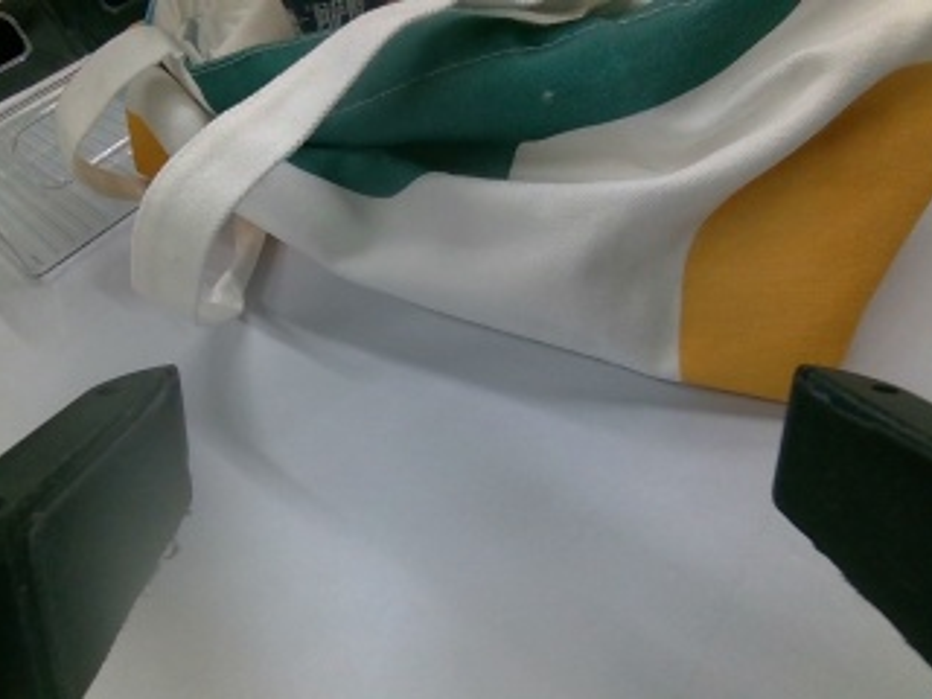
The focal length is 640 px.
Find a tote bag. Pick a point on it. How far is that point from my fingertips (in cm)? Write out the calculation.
Where the fingertips would meet: pixel (471, 386), depth: about 11.2 cm
Tote bag: pixel (630, 179), depth: about 16.1 cm
Forward = object depth - fingertip depth = 16.1 - 11.2 = 4.9 cm
Right of the fingertips: about 4.4 cm
Down from the fingertips: about -5.0 cm
Straight-line distance = sqrt(forward^2 + right^2 + down^2) = sqrt(4.9^2 + 4.4^2 + (-5.0)^2) = 8.3 cm
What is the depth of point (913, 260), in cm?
19.9
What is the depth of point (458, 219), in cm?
18.5
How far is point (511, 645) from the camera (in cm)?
15.2
